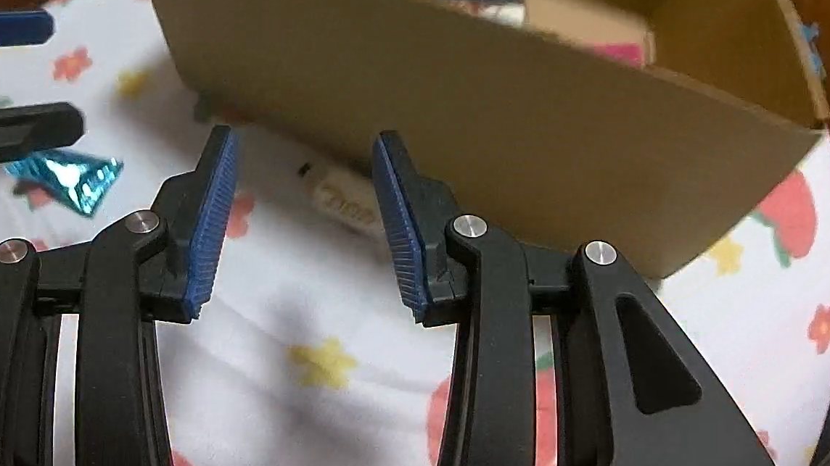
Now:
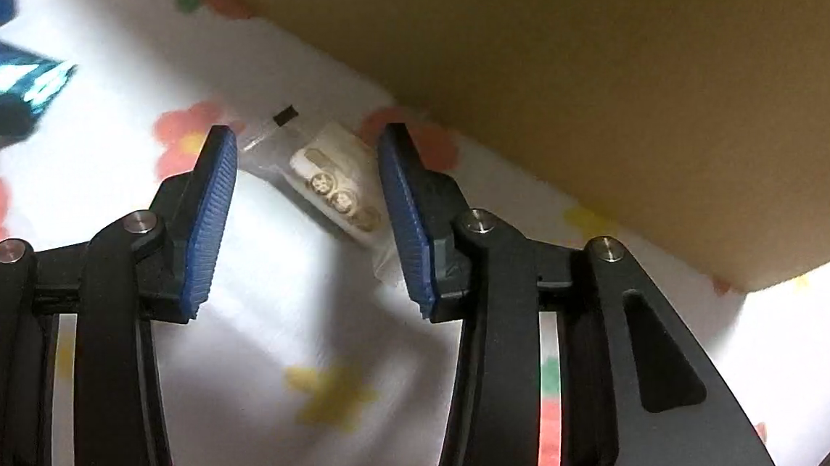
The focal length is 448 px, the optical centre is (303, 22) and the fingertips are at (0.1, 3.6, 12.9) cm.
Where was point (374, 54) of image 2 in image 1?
[355, 139]
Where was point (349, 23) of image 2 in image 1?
[332, 118]
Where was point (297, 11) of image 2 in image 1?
[288, 116]
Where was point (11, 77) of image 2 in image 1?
[73, 174]
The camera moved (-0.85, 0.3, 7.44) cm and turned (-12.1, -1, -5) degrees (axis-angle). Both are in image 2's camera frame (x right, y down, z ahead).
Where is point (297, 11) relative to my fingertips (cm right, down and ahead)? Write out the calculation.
In image 1: (288, 116)
Lens distortion: small
Corrected for the turn = (288, 116) rotated by (12.1, 1, 5) degrees = (292, 19)
Disparity in y = 19 − 11 = 8 px, too small to triangulate
Depth ≈ 14.6 cm
Right of the camera = (x − centre x) × depth ÷ focal length = (297 − 303) × 14.6 ÷ 448 = -0.2 cm
Down from the camera = (y − centre y) × depth ÷ focal length = (11 − 22) × 14.6 ÷ 448 = -0.4 cm
From the fingertips = (right, down, depth) − fingertips = (-0.2, -0.4, 14.6) − (0.1, 3.6, 12.9) = (-0.3, -4.0, 1.7) cm
Between the fingers? no
